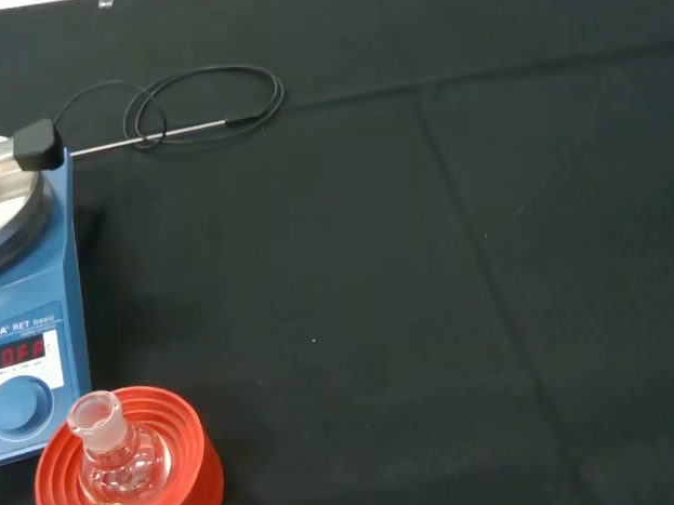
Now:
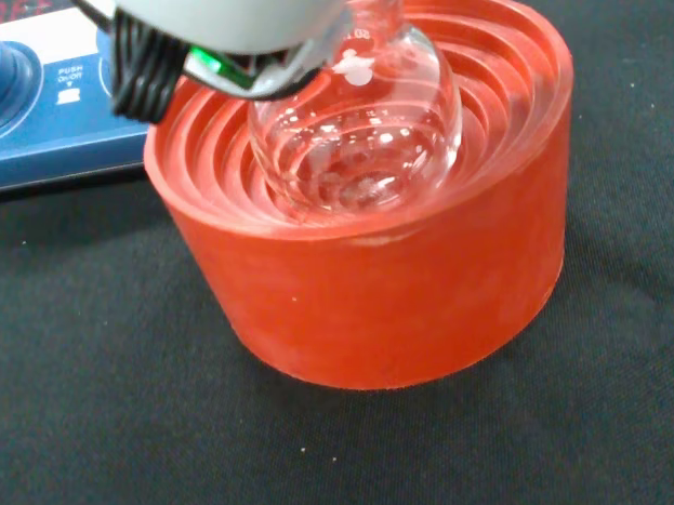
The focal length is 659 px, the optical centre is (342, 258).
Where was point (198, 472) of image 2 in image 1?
out of view
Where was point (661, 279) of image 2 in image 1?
[257, 499]
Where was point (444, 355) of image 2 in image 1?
out of view
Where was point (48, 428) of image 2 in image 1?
out of view
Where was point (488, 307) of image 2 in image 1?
out of view
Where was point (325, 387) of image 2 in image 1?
out of view
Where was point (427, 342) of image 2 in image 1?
out of view
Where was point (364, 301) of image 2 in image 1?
out of view
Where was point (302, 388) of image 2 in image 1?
out of view
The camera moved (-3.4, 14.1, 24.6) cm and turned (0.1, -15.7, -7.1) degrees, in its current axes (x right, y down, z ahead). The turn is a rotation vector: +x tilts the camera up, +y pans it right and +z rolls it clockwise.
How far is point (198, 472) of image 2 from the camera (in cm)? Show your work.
In image 1: out of view, so can't triangulate
Depth by eye ≈ 14.5 cm
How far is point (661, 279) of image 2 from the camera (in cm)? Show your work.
In image 1: (257, 499)
Lens distortion: small
Corrected for the turn = (257, 499) rotated by (-0.1, 15.7, 7.1) degrees = (409, 498)
Parallax in x = 409 - 661 = -252 px
Pixels from centre = 409 - 342 = 67 px
Depth = (focal length * move right - pixels from centre * move ahead) / parallax = (659 * (-3.4) - 67 * 24.6) / (-252) = (-2240.6 - 1648.2) / (-252) = -3888.8 / (-252) = 15.4 cm
